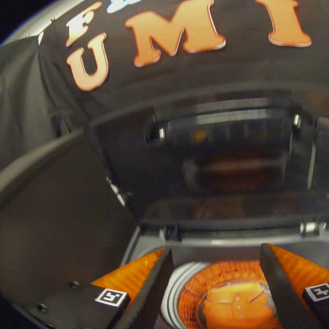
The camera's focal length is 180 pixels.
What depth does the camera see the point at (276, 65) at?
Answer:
46.5 cm
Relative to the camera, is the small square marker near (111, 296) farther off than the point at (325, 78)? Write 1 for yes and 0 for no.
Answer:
0
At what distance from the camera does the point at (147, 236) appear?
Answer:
33.3 cm
